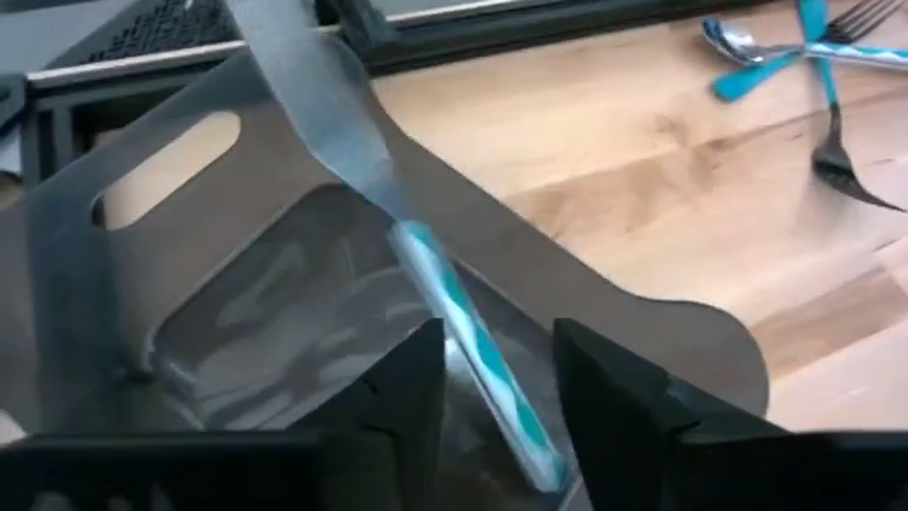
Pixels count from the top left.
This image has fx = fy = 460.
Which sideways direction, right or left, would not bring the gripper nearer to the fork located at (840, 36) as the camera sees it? left
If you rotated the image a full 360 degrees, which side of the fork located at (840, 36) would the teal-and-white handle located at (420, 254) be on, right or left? left
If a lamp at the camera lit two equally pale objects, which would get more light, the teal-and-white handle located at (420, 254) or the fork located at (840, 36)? the teal-and-white handle
